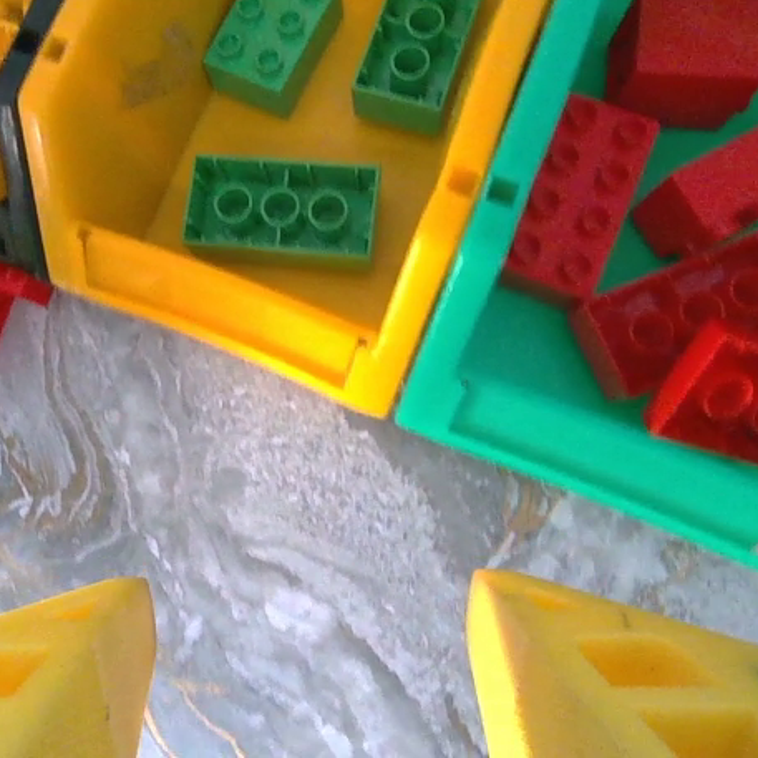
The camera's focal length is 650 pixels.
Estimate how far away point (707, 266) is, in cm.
19.5
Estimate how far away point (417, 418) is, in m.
0.186
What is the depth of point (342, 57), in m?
0.243
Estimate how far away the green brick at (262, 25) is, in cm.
22.8
